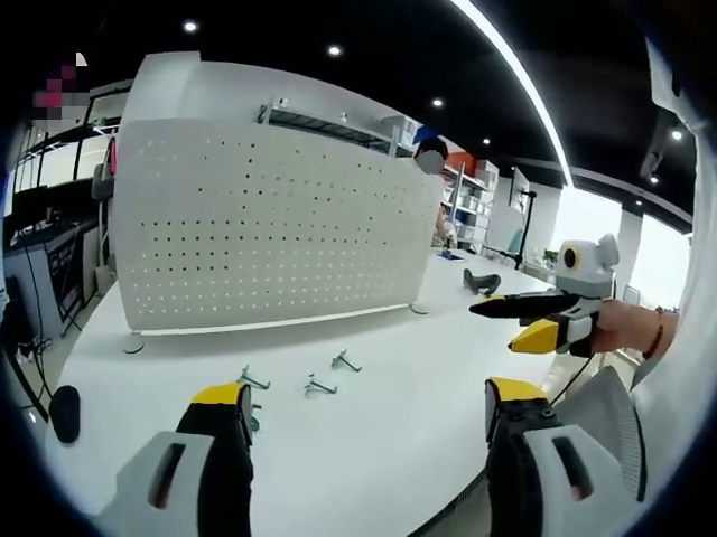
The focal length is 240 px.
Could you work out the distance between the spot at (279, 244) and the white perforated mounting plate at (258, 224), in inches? Roughly 2 in in a straight line.
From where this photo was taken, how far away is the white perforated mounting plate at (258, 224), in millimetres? Its depth is about 367 mm.
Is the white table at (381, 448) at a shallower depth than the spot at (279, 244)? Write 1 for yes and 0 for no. 1
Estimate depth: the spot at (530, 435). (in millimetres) Roughly 45 mm from the viewpoint.
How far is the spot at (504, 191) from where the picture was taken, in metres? About 4.67 m.
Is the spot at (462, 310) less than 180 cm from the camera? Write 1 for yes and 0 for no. 1
